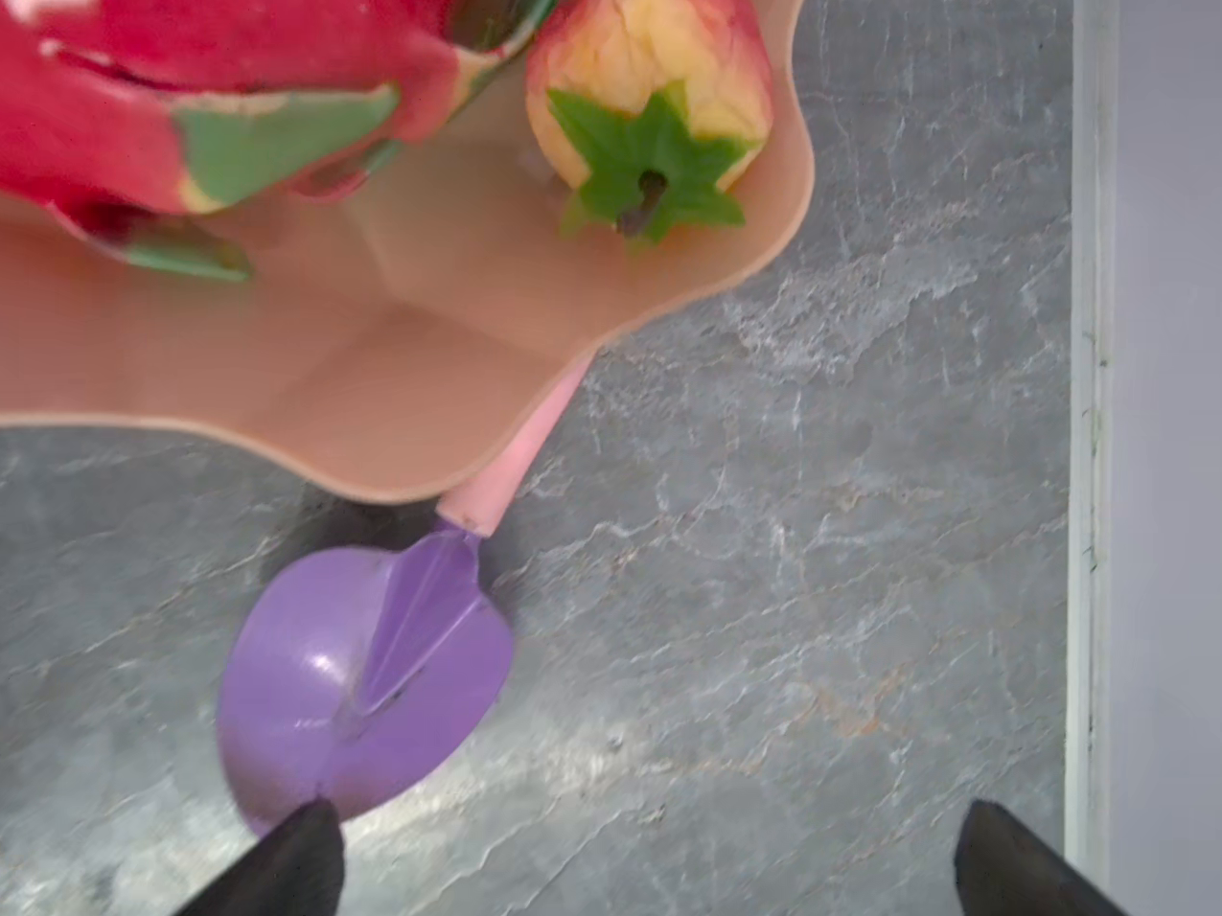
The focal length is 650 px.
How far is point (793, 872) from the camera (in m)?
0.250
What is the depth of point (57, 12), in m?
0.093
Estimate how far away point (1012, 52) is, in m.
0.235
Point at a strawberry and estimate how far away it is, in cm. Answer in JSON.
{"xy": [647, 97], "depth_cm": 12.0}
